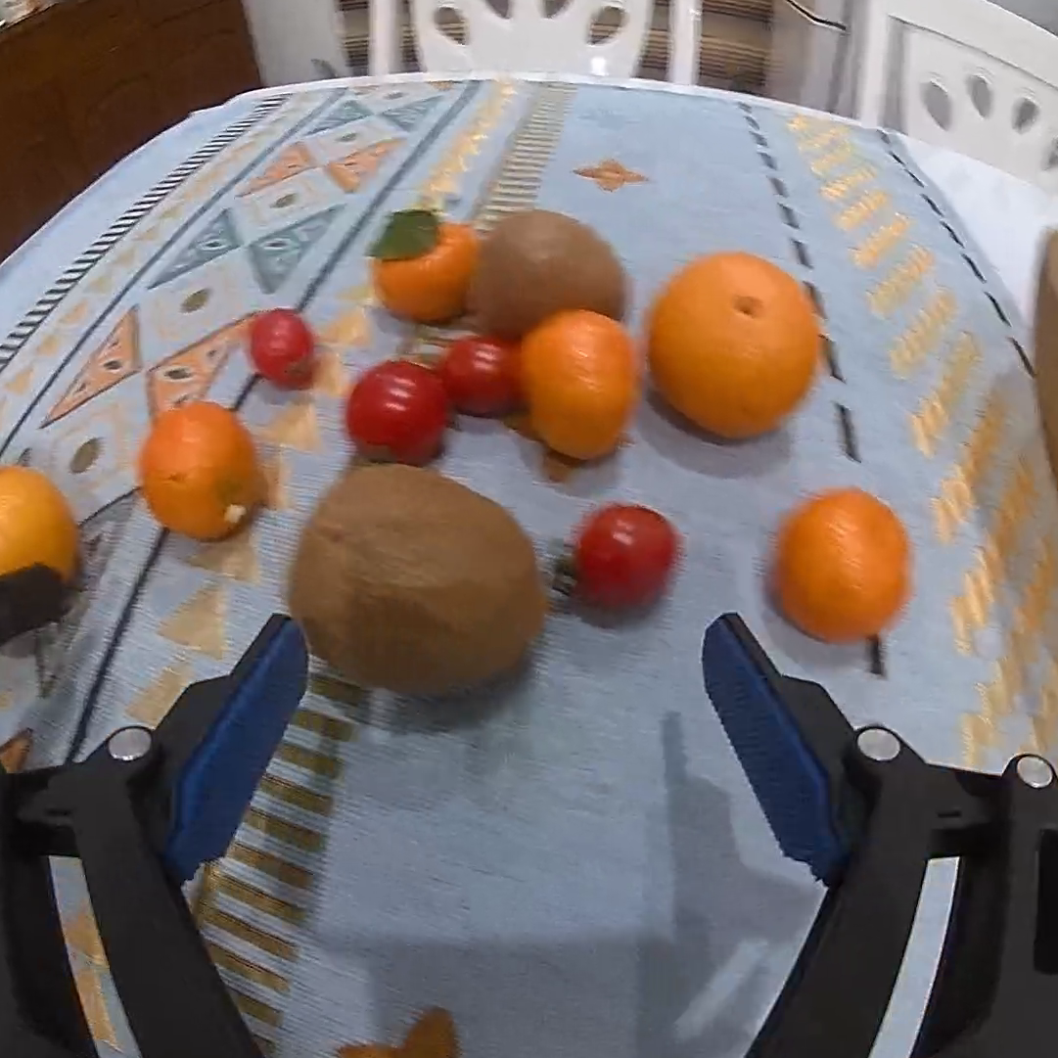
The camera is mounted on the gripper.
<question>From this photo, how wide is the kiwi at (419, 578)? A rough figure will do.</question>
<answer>0.06 metres.</answer>
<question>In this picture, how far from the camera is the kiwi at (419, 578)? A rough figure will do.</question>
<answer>0.12 metres.</answer>
